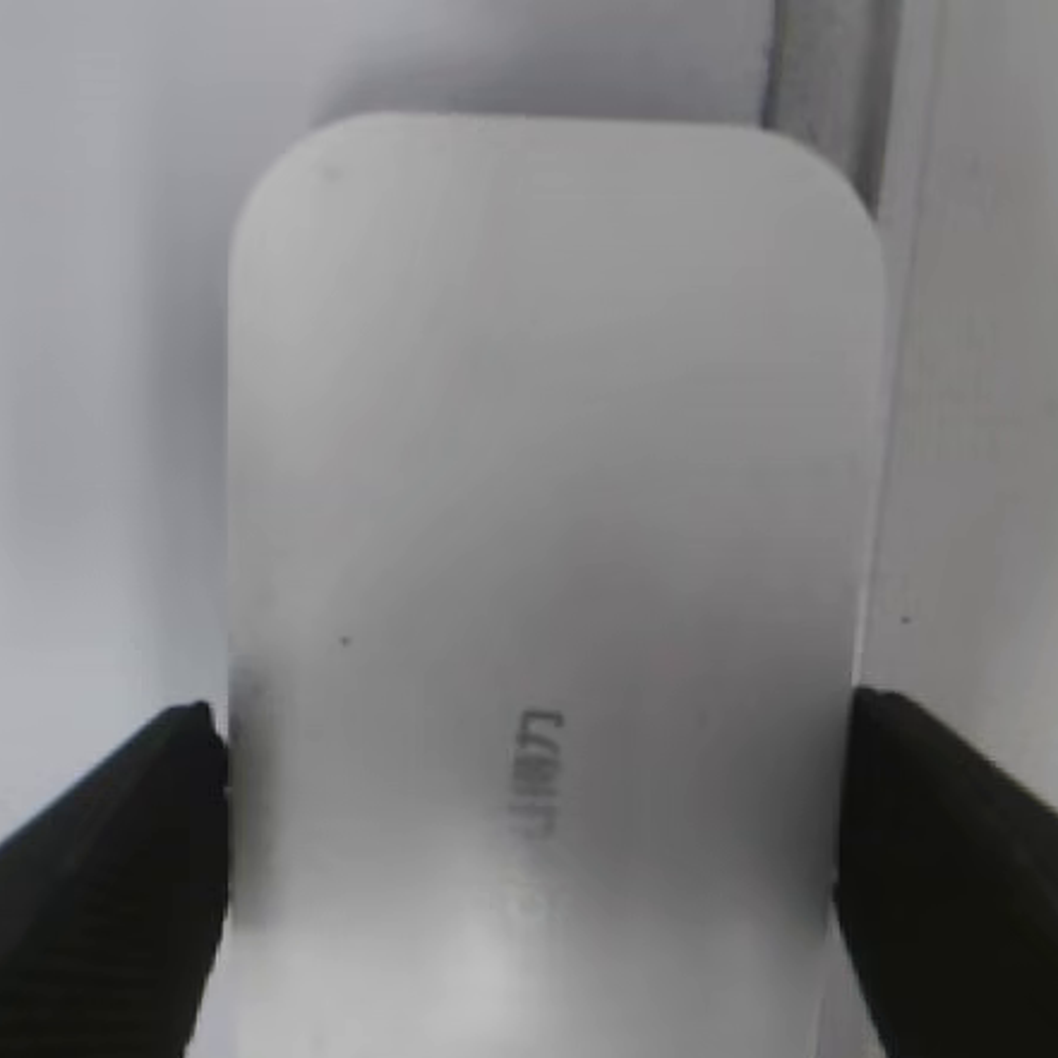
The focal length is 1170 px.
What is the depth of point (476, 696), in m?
0.107
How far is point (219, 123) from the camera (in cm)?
13.6
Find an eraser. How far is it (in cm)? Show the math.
Position in the image: (548, 624)
Edge pixels: (231, 633), (855, 633)
Apparent size = 855 - 231 = 624 px
Actual size ~ 5.7 cm
Distance from the camera = focal length * actual size / apparent size = 1170 * 5.7 / 624 = 10.7 cm
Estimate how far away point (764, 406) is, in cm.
10.5
